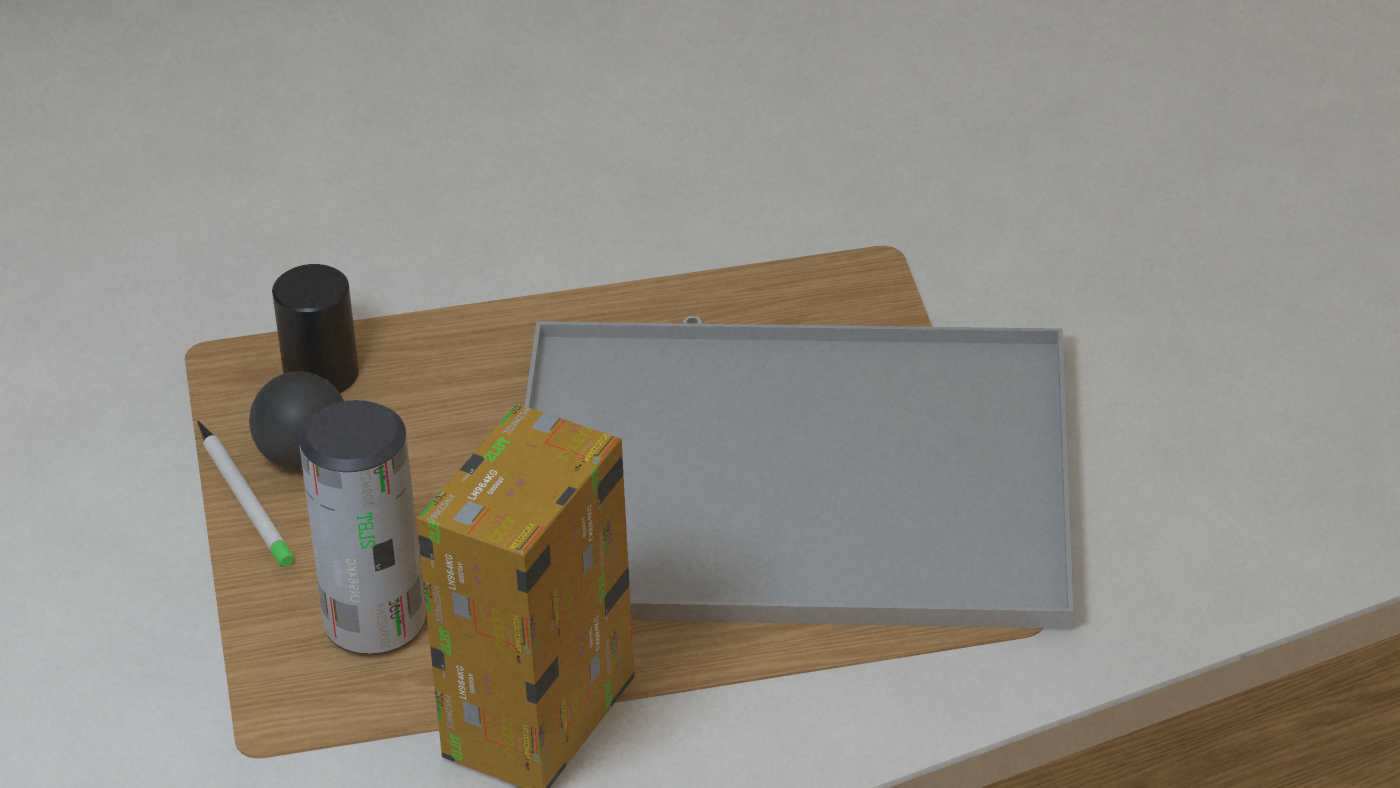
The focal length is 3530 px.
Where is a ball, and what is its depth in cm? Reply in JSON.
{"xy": [288, 414], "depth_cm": 189.6}
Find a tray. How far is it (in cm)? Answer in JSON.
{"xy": [829, 468], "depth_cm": 191.7}
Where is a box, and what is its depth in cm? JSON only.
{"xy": [528, 596], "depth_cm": 165.4}
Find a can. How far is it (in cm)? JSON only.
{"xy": [363, 526], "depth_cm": 175.8}
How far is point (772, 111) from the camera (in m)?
2.18
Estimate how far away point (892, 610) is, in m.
1.82
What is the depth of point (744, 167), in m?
2.13
